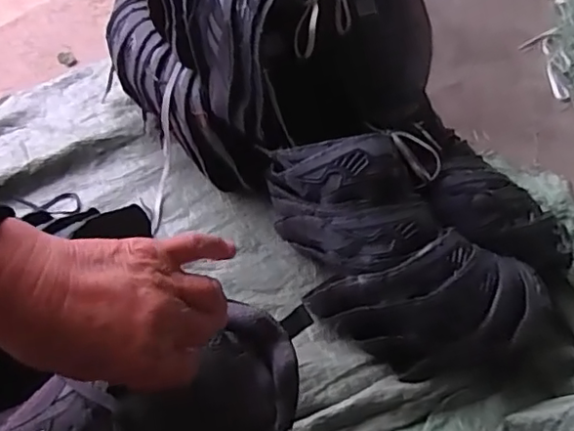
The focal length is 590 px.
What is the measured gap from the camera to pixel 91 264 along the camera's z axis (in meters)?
0.286

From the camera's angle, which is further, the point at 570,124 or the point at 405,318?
the point at 570,124

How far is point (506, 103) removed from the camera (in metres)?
1.237

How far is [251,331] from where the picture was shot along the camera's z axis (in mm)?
425

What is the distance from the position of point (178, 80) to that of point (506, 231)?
533 mm

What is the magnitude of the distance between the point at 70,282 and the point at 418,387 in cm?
64.7

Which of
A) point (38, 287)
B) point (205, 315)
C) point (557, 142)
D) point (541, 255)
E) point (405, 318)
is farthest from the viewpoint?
point (557, 142)

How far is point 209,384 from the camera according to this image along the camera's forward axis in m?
0.360

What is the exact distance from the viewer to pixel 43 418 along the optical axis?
375 mm

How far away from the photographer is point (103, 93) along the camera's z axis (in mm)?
1122

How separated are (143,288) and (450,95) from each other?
1066mm

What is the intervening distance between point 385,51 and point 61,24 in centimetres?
80.7

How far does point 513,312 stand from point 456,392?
0.140m

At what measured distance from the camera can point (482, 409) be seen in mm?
835

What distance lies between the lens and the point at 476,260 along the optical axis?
2.641 feet

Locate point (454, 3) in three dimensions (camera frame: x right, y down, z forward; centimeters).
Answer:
(38.6, -49.8, 140.9)

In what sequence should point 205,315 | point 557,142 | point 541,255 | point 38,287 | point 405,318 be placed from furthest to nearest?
point 557,142
point 541,255
point 405,318
point 205,315
point 38,287

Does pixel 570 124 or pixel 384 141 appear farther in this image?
pixel 570 124

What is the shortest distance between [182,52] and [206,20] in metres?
0.102

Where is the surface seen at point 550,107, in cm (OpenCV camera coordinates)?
(51.8, -21.9, 123.7)

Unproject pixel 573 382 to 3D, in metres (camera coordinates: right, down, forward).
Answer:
(0.386, 0.227, 0.869)

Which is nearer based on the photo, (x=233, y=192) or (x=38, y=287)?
(x=38, y=287)

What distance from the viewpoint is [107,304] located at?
0.908 feet
